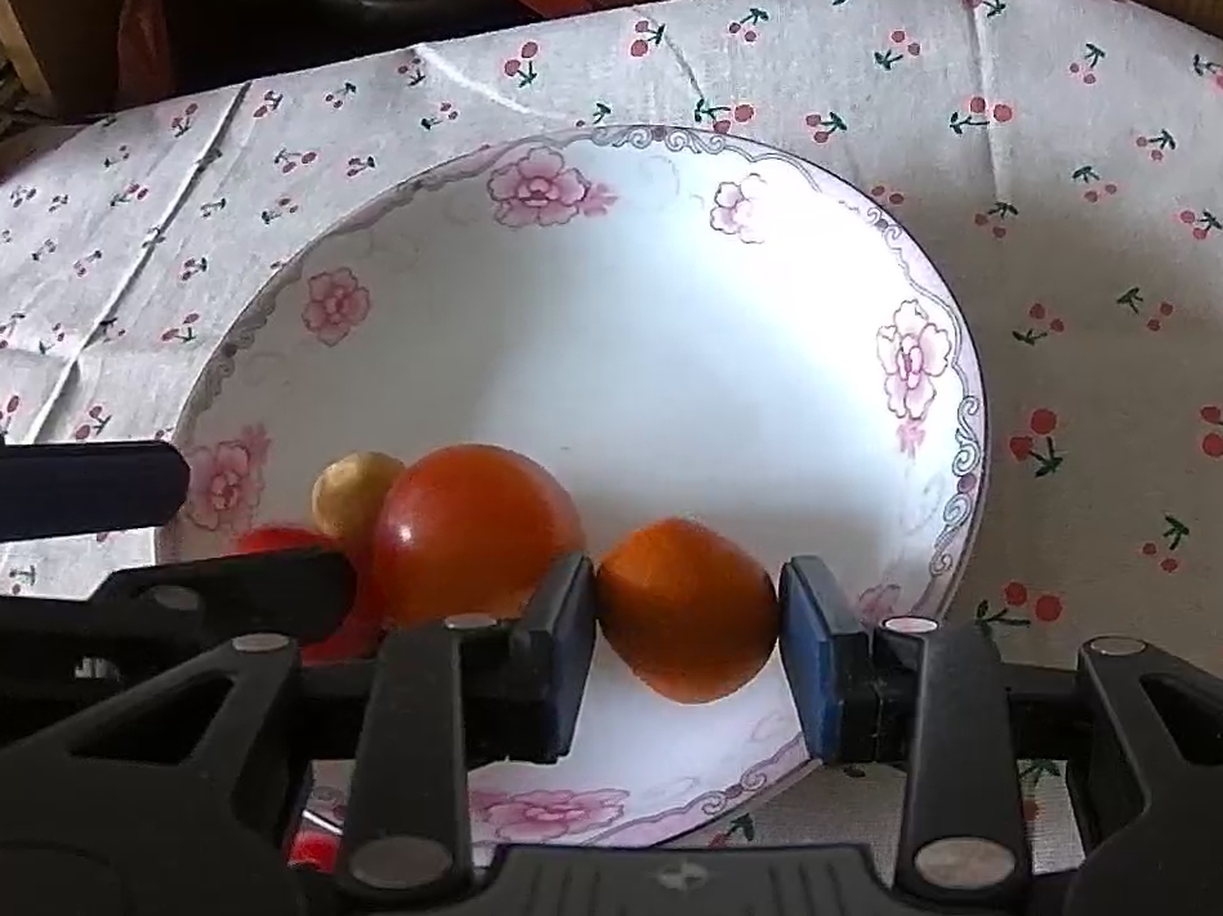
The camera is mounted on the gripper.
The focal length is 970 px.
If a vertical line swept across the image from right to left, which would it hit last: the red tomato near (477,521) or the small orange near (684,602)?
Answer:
the red tomato
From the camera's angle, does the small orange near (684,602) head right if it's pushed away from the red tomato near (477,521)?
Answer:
yes
